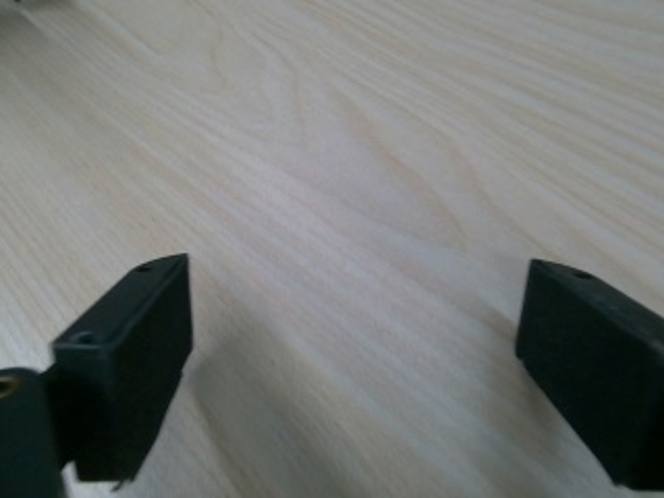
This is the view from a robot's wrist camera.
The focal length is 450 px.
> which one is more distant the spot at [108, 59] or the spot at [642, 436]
the spot at [108, 59]
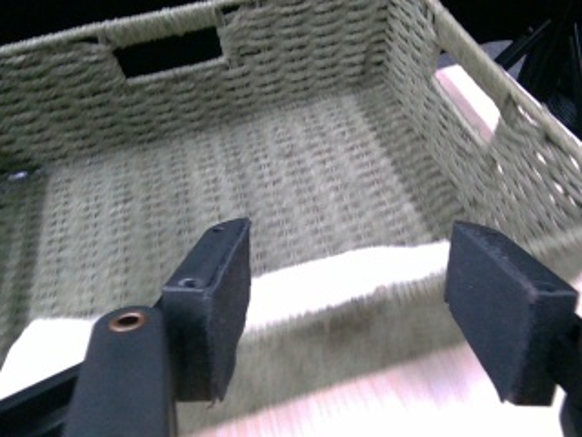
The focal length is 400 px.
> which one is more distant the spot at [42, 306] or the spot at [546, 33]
the spot at [546, 33]
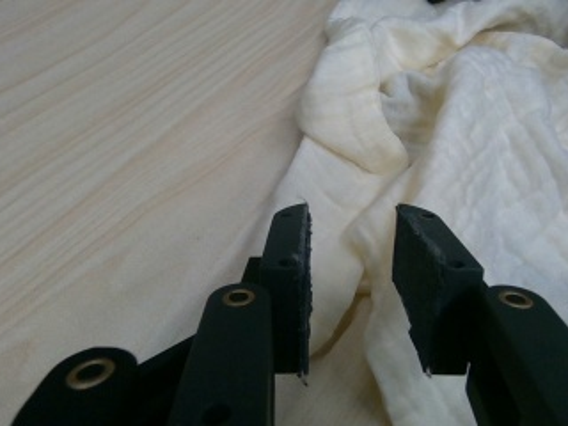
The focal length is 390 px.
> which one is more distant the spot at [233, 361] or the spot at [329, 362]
the spot at [329, 362]
